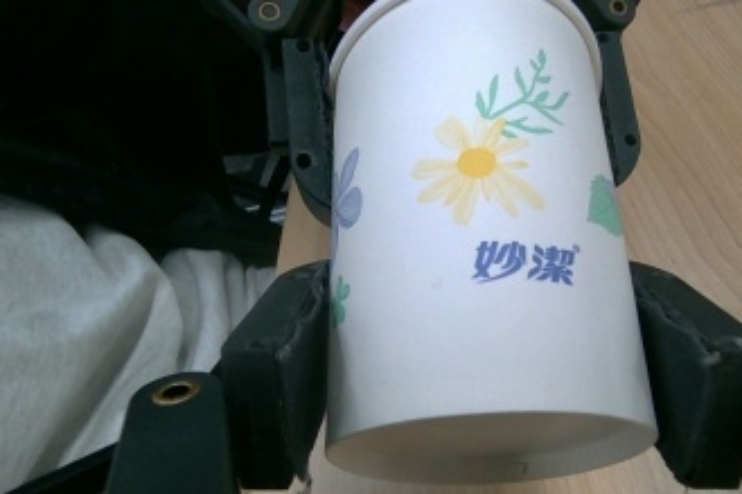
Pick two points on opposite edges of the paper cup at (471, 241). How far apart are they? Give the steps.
Physical size ≈ 5.0 cm
Opposite edges: (334, 241), (623, 241)
Size in the image = 623 − 334 = 289 px
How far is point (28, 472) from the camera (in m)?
0.192
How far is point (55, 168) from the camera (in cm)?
27.1
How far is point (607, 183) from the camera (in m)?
0.087
